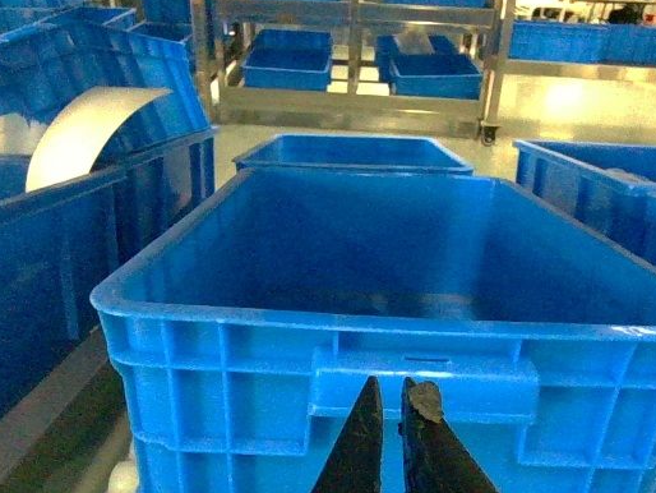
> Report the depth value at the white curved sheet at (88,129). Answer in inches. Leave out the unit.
23.0
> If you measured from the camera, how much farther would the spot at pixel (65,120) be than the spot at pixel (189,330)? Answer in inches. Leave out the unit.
14.6
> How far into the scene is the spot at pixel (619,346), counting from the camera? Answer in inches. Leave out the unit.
9.0
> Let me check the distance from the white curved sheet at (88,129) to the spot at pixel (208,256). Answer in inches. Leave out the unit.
10.7
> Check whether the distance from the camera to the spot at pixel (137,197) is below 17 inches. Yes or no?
no
